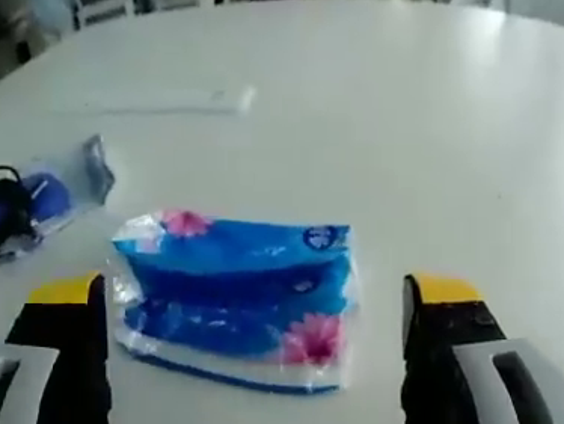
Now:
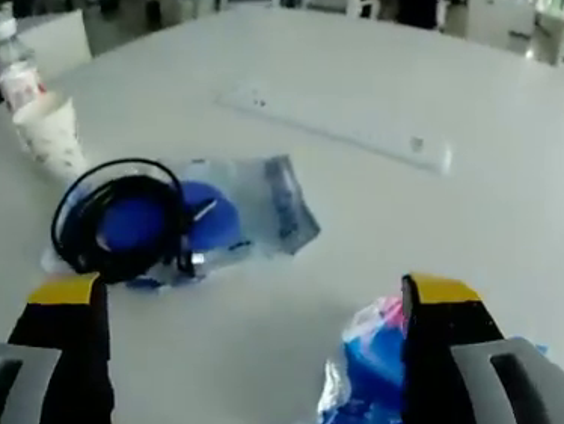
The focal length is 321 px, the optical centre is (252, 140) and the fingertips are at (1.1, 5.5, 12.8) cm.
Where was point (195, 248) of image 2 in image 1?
[33, 217]
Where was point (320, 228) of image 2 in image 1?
[115, 176]
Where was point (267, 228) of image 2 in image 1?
[82, 189]
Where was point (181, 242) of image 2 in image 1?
[22, 215]
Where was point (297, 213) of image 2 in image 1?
[101, 171]
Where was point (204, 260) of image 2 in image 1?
[39, 223]
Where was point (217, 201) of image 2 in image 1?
[48, 181]
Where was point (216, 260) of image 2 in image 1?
[49, 221]
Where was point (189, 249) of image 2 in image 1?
[28, 219]
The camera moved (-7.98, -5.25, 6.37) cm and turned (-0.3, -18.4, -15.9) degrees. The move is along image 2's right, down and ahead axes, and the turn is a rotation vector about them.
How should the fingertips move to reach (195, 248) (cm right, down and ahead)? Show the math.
Same point in image 1: (33, 217)
Lens distortion: significant, but it mostly cancels in the depth
Corrected for the turn = (33, 217) rotated by (0.3, 18.4, 15.9) degrees = (150, 163)
Parallax in y = 163 − 248 = -85 px
Pixels from centre = 163 − 140 = 23 px
Depth = (focal length × move down − pixels from centre × move ahead) ÷ parallax = (321 × (-5.25) − 23 × 6.37) ÷ (-85) = (-1685.25 − 146.51) ÷ (-85) = -1831.76 ÷ (-85) = 21.6 cm
Right of the camera ≈ -4.1 cm
Down from the camera ≈ 7.6 cm
Offset = (right, down, depth) − fingertips = (-4.1, 7.6, 21.6) − (1.1, 5.5, 12.8) = (-5.2, 2.1, 8.8) cm
Would closing now pinch that exact spot? no
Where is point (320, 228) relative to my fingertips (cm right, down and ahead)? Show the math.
Same point in image 1: (115, 176)
Lens distortion: too large to triangulate
Estimated depth ≈ 23.5 cm
Right of the camera ≈ 5.2 cm
Down from the camera ≈ 6.7 cm
Offset = (right, down, depth) − fingertips = (5.2, 6.7, 23.5) − (1.1, 5.5, 12.8) = (4.1, 1.2, 10.7) cm
Would closing now pinch that exact spot? no
